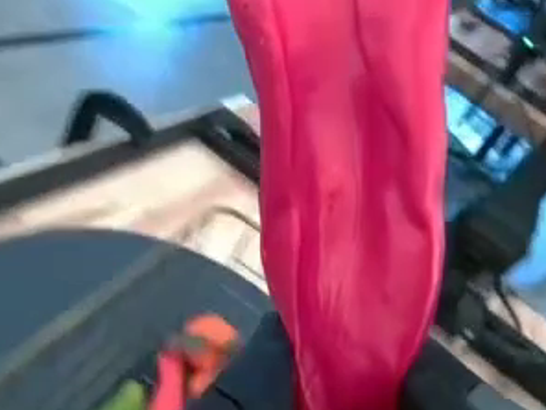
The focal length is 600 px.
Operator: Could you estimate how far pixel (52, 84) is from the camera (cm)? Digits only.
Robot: 234.8
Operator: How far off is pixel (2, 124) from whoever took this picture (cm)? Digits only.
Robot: 200.4
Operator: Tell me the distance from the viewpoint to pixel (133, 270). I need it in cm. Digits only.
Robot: 54.6
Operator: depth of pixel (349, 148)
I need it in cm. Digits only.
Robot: 8.3
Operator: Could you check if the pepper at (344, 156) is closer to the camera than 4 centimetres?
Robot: no
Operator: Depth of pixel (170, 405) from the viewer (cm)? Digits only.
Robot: 42.1
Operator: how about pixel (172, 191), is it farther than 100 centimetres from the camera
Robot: no
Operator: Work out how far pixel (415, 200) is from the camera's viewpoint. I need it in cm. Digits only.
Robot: 8.2
